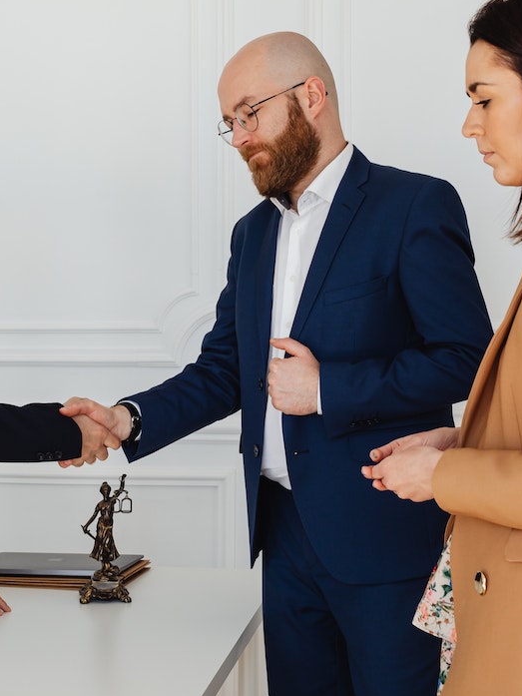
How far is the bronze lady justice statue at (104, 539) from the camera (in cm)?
229.1
